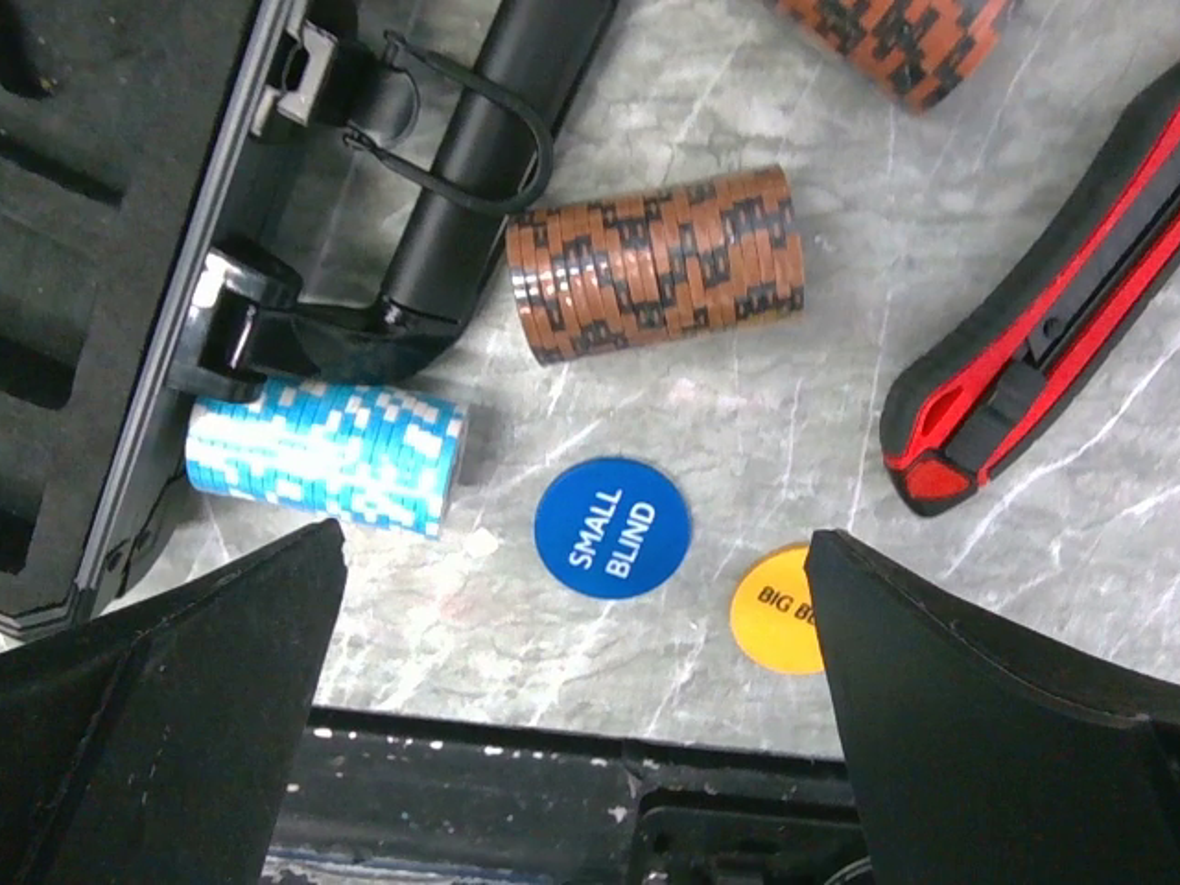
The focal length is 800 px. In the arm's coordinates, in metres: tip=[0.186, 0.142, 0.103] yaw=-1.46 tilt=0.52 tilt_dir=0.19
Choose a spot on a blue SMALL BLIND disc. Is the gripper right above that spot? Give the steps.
Blue SMALL BLIND disc: at (611, 526)
Spot straight below the gripper: (599, 390)
Gap right in the picture: about 0.004 m
Gap up in the picture: about -0.043 m
Picture right, in the arm's axes = (cos(yaw), sin(yaw)) = (cos(-1.46), sin(-1.46)) = (0.111, -0.994)
Picture up, in the arm's axes = (-sin(yaw), cos(yaw)) = (0.994, 0.111)
Move = gap right * picture right + gap up * picture up = 0.004 * (0.111, -0.994) + (-0.043) * (0.994, 0.111) = (-0.042, -0.009) m
Goal = tip + move = (0.186, 0.142) + (-0.042, -0.009) = (0.144, 0.133) m
Length of the move = sqrt((-0.042)^2 + (-0.009)^2) = 0.043 m
Lined up (within 0.02 m)? 0.043 >= 0.02, so no
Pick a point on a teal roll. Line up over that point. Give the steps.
Teal roll: at (323, 454)
Spot straight below the gripper: (599, 390)
Gap right in the picture: about -0.069 m
Gap up in the picture: about -0.005 m
Picture right, in the arm's axes = (cos(yaw), sin(yaw)) = (cos(-1.46), sin(-1.46)) = (0.111, -0.994)
Picture up, in the arm's axes = (-sin(yaw), cos(yaw)) = (0.994, 0.111)
Move = gap right * picture right + gap up * picture up = -0.069 * (0.111, -0.994) + (-0.005) * (0.994, 0.111) = (-0.013, 0.068) m
Goal = tip + move = (0.186, 0.142) + (-0.013, 0.068) = (0.173, 0.210) m
Length of the move = sqrt((-0.013)^2 + 0.068^2) = 0.069 m
Lined up before the move (within 0.02 m)? 0.069 >= 0.02, so no
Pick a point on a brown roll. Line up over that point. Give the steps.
Brown roll: at (659, 262)
Spot straight below the gripper: (599, 390)
Gap right in the picture: about 0.016 m
Gap up in the picture: about 0.044 m
Picture right, in the arm's axes = (cos(yaw), sin(yaw)) = (cos(-1.46), sin(-1.46)) = (0.111, -0.994)
Picture up, in the arm's axes = (-sin(yaw), cos(yaw)) = (0.994, 0.111)
Move = gap right * picture right + gap up * picture up = 0.016 * (0.111, -0.994) + 0.044 * (0.994, 0.111) = (0.046, -0.011) m
Goal = tip + move = (0.186, 0.142) + (0.046, -0.011) = (0.232, 0.131) m
Length of the move = sqrt(0.046^2 + (-0.011)^2) = 0.047 m
Lined up before the move (within 0.02 m)? 0.047 >= 0.02, so no
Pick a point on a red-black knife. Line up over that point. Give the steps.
Red-black knife: at (1097, 240)
Spot straight below the gripper: (599, 390)
Gap right in the picture: about 0.130 m
Gap up in the picture: about 0.046 m
Picture right, in the arm's axes = (cos(yaw), sin(yaw)) = (cos(-1.46), sin(-1.46)) = (0.111, -0.994)
Picture up, in the arm's axes = (-sin(yaw), cos(yaw)) = (0.994, 0.111)
Move = gap right * picture right + gap up * picture up = 0.130 * (0.111, -0.994) + 0.046 * (0.994, 0.111) = (0.060, -0.124) m
Goal = tip + move = (0.186, 0.142) + (0.060, -0.124) = (0.246, 0.018) m
Length of the move = sqrt(0.060^2 + (-0.124)^2) = 0.138 m
Lined up before the move (within 0.02 m)? 0.138 >= 0.02, so no
